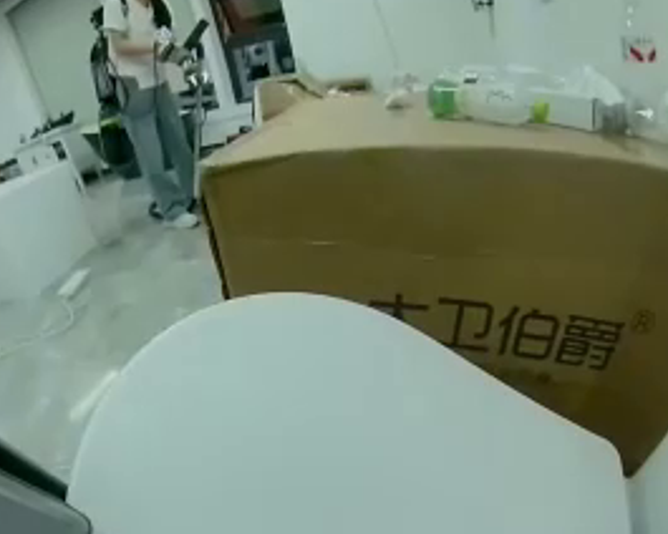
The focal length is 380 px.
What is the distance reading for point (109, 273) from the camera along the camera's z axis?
1.728 metres

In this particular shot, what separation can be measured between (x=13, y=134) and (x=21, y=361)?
4.143 metres

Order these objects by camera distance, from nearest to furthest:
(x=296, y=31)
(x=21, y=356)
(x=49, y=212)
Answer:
(x=21, y=356)
(x=49, y=212)
(x=296, y=31)

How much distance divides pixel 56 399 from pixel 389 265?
3.573 feet

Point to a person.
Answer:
(155, 69)

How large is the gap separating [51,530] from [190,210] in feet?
7.978

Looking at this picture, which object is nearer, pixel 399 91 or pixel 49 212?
pixel 399 91

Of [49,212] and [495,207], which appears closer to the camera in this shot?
[495,207]

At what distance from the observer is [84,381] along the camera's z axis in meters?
1.007

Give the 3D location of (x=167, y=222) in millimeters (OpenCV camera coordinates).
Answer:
(-1008, -317, 2291)

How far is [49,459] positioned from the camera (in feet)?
2.350

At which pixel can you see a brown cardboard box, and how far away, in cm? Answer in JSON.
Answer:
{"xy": [512, 293], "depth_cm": 51.0}

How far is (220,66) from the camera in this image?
375.3 centimetres

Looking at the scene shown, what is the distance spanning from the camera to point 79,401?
92.1cm

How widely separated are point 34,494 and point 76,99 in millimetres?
4978

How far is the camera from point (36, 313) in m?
1.416

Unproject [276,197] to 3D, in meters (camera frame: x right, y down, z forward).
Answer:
(-0.071, -0.090, 0.509)

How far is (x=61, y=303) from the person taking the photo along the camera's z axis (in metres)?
1.483

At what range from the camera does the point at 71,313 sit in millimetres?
1392
